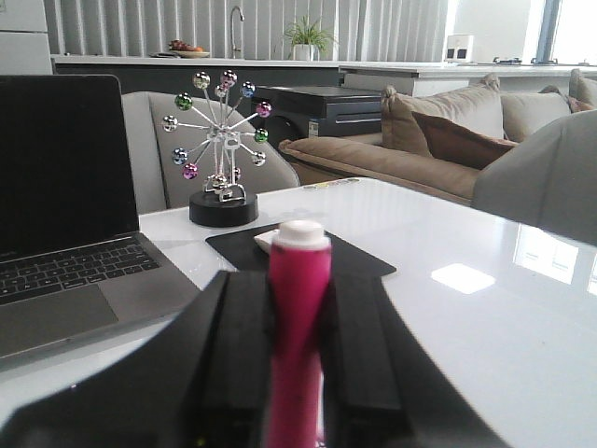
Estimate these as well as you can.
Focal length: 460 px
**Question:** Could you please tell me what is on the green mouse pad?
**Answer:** The mouse pad is actually black; a white mouse is on it.

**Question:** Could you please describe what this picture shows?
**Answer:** A dark gripper holds a pink object with a white tip in front of a white table with a laptop, a mouse pad and a decoration with colourful balls, with a sofa and a counter behind.

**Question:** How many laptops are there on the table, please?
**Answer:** One laptop.

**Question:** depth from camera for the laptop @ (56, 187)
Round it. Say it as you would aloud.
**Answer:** fifty-five centimetres

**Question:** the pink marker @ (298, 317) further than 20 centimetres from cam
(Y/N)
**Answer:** N

